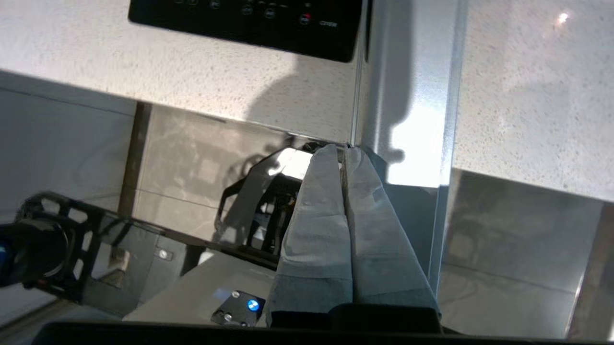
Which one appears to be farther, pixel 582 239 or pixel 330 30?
pixel 582 239

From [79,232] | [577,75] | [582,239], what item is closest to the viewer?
[577,75]

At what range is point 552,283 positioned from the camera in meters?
1.229

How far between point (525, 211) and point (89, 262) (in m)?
1.407

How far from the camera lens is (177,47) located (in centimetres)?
39.8

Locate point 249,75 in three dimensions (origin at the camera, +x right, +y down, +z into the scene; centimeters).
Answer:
(-7.4, -12.3, 38.7)

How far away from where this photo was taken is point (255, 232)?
42.25 inches

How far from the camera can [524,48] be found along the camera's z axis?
34.7 centimetres

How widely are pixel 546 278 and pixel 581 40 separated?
1.242 metres

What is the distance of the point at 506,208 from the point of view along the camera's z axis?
1.224 meters

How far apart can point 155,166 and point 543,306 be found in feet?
5.633

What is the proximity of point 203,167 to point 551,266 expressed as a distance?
147.2 centimetres

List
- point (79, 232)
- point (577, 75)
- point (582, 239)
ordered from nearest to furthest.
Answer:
1. point (577, 75)
2. point (79, 232)
3. point (582, 239)

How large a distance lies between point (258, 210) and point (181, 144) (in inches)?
20.19

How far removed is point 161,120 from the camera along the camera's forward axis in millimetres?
1313

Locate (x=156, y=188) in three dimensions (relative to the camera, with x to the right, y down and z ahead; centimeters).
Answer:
(-65.9, 6.5, 133.9)

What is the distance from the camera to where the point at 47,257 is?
43.5 centimetres

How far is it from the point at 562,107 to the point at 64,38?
0.632 meters

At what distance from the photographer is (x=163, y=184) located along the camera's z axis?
1.335m

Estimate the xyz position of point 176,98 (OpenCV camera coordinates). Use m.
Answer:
(-0.171, -0.098, 0.401)

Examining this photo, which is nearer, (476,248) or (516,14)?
(516,14)

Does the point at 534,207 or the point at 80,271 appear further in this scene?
the point at 534,207

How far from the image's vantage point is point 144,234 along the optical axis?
47.3 cm
